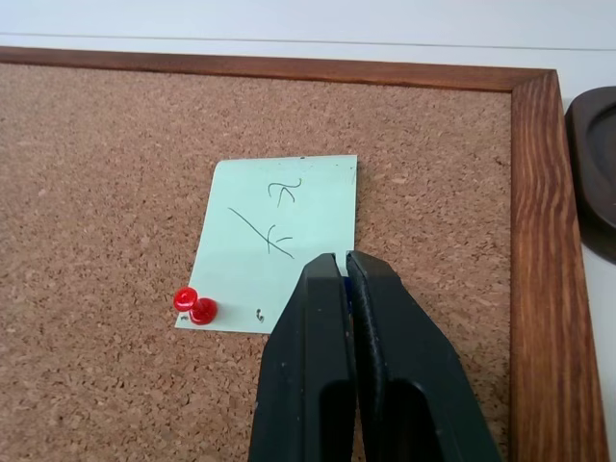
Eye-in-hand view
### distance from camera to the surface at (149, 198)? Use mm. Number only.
144

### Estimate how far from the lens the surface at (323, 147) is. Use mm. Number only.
151

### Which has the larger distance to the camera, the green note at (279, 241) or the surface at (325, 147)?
surface at (325, 147)

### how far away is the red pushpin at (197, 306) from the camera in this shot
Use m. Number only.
0.105

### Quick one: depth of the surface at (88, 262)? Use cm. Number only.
12.8

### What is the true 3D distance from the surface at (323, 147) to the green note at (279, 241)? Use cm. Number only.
4.9

